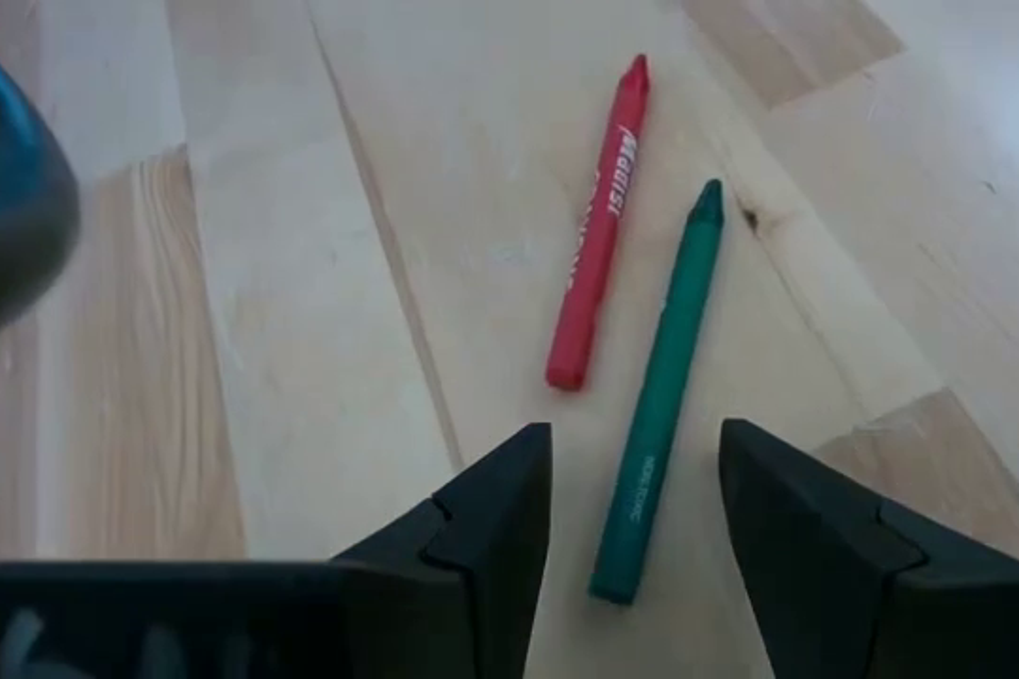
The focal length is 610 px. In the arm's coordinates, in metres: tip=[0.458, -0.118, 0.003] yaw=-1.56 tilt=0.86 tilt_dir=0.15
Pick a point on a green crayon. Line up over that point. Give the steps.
Green crayon: at (661, 397)
Going straight down, the gripper lands at: (639, 452)
Error right in the image ≈ 0.004 m
Error up in the image ≈ 0.011 m
Image right, in the arm's axes = (cos(yaw), sin(yaw)) = (cos(-1.56), sin(-1.56)) = (0.011, -1.000)
Image up, in the arm's axes = (-sin(yaw), cos(yaw)) = (1.000, 0.011)
Move = error right × image right + error up × image up = 0.004 × (0.011, -1.000) + 0.011 × (1.000, 0.011) = (0.011, -0.004) m
New position = tip + move = (0.458, -0.118) + (0.011, -0.004) = (0.469, -0.122) m
Distance to move = √(0.011² + (-0.004)²) = 0.012 m
Lined up already (within 0.02 m)? 0.012 < 0.02, so yes
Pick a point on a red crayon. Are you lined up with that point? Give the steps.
Red crayon: at (595, 232)
Going straight down, the gripper lands at: (639, 452)
Error right in the image ≈ -0.007 m
Error up in the image ≈ 0.048 m
Image right, in the arm's axes = (cos(yaw), sin(yaw)) = (cos(-1.56), sin(-1.56)) = (0.011, -1.000)
Image up, in the arm's axes = (-sin(yaw), cos(yaw)) = (1.000, 0.011)
Move = error right × image right + error up × image up = -0.007 × (0.011, -1.000) + 0.048 × (1.000, 0.011) = (0.048, 0.008) m
New position = tip + move = (0.458, -0.118) + (0.048, 0.008) = (0.506, -0.110) m
Distance to move = √(0.048² + 0.008²) = 0.049 m
Lined up (within 0.02 m)? 0.049 ≥ 0.02, so no
